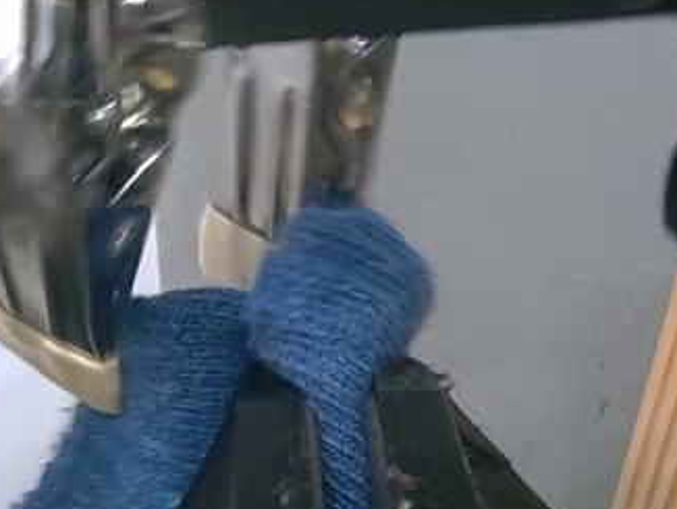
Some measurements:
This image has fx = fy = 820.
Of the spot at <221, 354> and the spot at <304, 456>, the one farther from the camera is the spot at <221, 354>.
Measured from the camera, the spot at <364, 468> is 0.076 m away.
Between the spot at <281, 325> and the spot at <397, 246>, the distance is 0.018 m.
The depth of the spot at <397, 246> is 0.096 m.
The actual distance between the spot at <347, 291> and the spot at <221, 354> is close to 0.017 m.
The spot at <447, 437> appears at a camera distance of 0.077 m.
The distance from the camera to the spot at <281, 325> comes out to 0.087 m.
